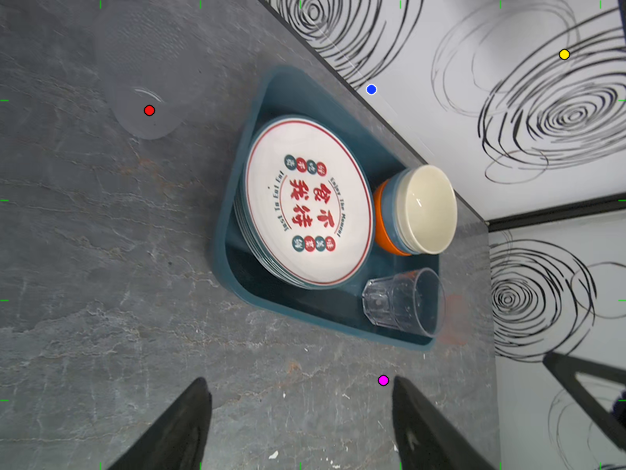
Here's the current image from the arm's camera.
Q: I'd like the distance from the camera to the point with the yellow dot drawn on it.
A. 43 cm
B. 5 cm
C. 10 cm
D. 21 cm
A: A
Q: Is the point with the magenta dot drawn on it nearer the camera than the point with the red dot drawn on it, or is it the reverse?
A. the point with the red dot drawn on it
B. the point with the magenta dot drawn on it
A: A
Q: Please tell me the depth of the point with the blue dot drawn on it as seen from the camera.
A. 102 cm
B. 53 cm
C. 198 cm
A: B
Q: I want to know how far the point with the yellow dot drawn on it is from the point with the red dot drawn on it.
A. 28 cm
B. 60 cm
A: B
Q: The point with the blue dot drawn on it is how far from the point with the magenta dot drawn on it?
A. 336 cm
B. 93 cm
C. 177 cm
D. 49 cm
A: D
